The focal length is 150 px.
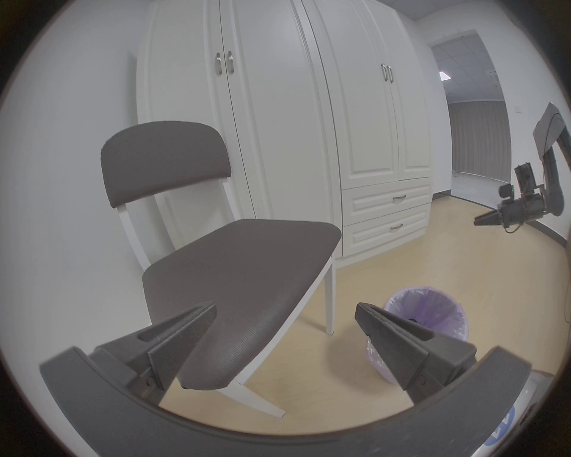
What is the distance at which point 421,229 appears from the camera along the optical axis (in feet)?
2.968

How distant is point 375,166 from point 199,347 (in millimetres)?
876

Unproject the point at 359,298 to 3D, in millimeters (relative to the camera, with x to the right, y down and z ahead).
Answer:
(342, 318, 627)

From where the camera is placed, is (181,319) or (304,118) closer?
(181,319)

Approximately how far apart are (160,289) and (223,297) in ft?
0.475

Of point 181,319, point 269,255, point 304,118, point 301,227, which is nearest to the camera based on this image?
point 181,319

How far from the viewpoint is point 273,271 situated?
230mm

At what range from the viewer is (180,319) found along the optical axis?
62mm

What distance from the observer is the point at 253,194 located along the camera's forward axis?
0.602 m

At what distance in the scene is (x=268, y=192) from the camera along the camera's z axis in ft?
2.009

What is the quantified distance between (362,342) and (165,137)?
909 mm

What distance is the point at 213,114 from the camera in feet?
1.504

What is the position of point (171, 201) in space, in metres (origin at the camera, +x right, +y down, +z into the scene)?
(-0.462, -0.111, 0.532)

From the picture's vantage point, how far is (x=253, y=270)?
23.8 centimetres

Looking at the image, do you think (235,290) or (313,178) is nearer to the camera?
(235,290)

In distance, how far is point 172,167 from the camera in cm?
34.7

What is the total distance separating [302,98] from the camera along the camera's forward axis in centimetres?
49.7

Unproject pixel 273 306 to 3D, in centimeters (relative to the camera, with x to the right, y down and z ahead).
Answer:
(-1.4, 9.1, 17.1)

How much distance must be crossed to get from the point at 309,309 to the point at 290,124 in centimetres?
77.9

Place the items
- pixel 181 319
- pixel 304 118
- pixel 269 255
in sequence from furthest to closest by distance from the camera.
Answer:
pixel 304 118 → pixel 269 255 → pixel 181 319

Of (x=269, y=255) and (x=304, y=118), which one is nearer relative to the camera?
(x=269, y=255)

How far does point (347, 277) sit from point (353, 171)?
539mm

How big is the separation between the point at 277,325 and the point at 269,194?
0.524 m
